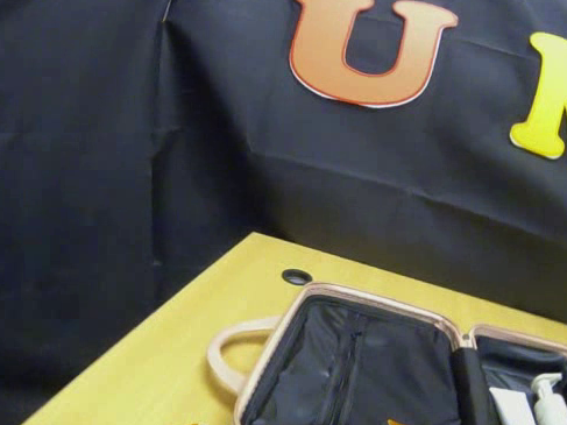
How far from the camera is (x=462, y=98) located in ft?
1.896

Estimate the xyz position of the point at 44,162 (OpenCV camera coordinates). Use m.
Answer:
(-0.408, -0.118, 0.540)

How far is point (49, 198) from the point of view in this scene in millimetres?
559

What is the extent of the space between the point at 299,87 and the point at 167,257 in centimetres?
46.9

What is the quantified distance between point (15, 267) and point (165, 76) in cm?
48.8

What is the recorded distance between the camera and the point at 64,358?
612 mm

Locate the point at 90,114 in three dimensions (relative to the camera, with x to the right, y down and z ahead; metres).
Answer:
(-0.339, -0.212, 0.575)

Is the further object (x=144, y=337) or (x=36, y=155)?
(x=36, y=155)

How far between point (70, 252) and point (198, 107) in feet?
1.279

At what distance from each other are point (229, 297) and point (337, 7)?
61.8 cm

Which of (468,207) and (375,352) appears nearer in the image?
(375,352)

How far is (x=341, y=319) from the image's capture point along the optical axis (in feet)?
1.341

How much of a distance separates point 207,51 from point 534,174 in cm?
65.5

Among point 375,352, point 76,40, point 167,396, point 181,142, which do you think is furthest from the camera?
point 181,142

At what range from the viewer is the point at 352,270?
65.6 centimetres

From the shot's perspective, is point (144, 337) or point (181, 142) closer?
point (144, 337)

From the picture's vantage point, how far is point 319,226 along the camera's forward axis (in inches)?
27.63

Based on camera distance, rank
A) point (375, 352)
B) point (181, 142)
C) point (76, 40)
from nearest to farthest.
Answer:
point (375, 352)
point (76, 40)
point (181, 142)

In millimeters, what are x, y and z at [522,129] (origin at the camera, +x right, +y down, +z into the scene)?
(419, -190, 552)

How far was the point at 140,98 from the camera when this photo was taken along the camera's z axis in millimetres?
638

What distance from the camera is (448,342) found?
0.391m

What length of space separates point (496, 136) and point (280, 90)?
40.1 centimetres

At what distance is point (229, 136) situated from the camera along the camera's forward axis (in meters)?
0.693
